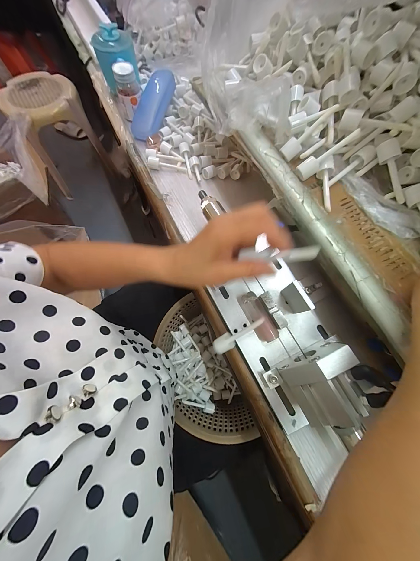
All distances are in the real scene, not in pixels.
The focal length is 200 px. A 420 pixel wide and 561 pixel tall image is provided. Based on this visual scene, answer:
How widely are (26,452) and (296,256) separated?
0.800ft

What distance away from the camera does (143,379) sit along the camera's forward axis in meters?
0.197

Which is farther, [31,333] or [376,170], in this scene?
[376,170]

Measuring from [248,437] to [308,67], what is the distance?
23.92 inches

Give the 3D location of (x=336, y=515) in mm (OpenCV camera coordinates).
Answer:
(85, 156, 134)

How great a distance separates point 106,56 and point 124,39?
4.8 centimetres

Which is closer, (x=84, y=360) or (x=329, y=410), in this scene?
(x=84, y=360)

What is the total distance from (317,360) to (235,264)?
13.0 centimetres

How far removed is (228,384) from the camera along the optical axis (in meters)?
0.510

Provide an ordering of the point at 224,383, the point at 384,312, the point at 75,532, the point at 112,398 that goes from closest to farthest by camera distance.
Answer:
the point at 75,532
the point at 112,398
the point at 384,312
the point at 224,383

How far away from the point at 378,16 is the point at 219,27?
7.86 inches

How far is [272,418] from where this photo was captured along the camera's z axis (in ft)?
0.858

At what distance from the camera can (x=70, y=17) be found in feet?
2.198

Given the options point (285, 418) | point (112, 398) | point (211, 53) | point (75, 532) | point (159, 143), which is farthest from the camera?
point (159, 143)

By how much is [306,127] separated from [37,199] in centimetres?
99.9

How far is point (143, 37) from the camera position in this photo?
1.679 feet

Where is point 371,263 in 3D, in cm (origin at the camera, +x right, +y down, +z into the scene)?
(18.3, -2.0, 22.8)

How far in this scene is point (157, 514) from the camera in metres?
0.143

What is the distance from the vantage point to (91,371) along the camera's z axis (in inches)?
7.04

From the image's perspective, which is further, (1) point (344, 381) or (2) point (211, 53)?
(2) point (211, 53)

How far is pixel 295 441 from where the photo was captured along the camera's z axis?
0.267 m

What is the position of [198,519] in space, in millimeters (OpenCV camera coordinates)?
(-33, 683, 576)

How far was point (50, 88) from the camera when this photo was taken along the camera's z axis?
971mm
